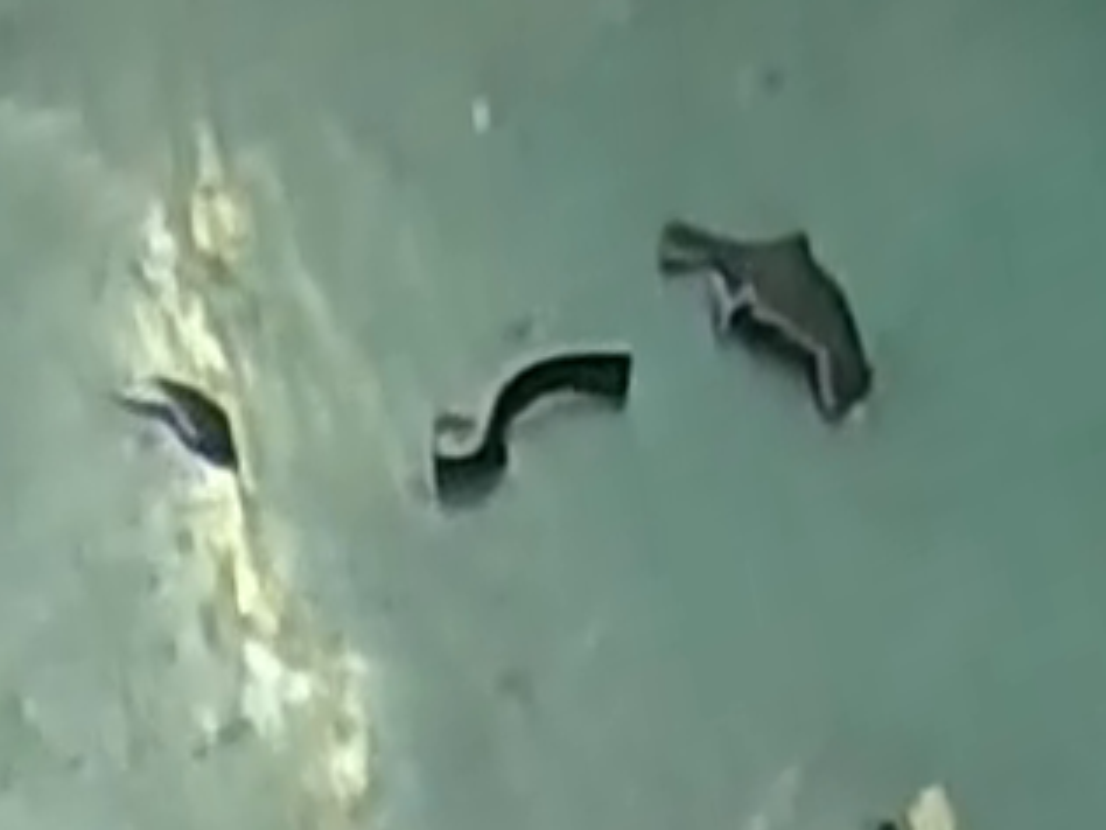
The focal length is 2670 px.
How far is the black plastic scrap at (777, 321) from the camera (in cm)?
32.1
